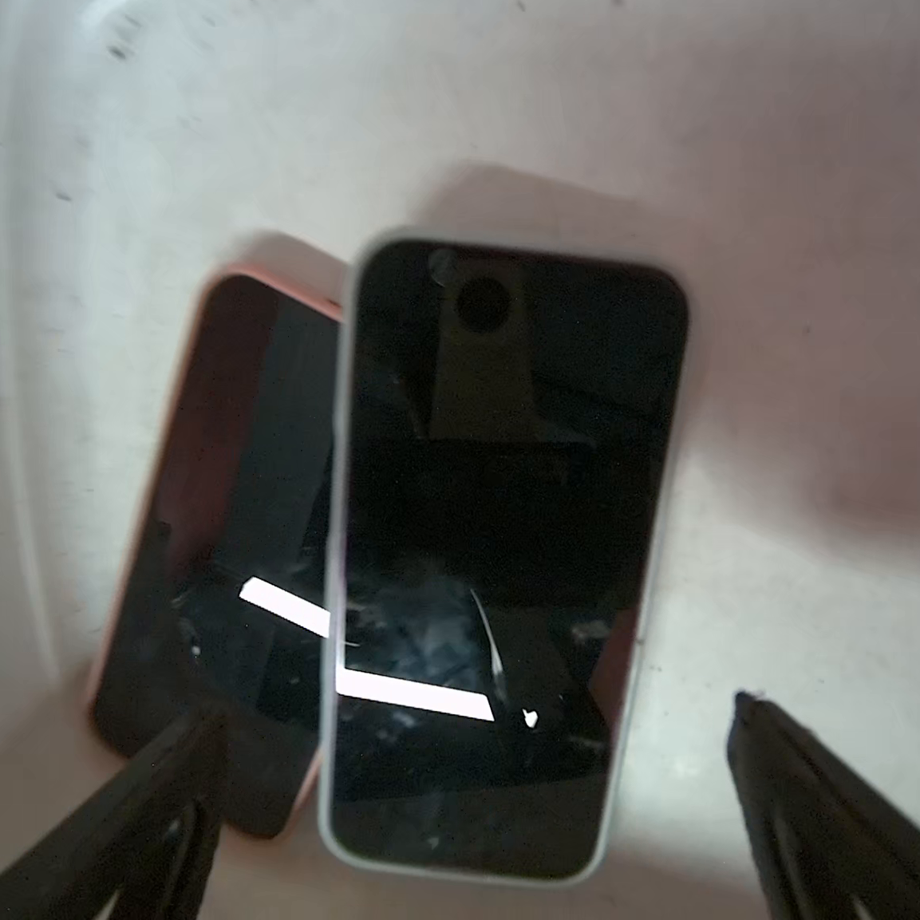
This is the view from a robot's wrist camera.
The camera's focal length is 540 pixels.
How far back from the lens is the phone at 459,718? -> Roughly 14.1 cm.
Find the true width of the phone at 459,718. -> 8.0 cm, roughly.
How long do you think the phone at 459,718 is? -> Around 15.6 cm, longest side.
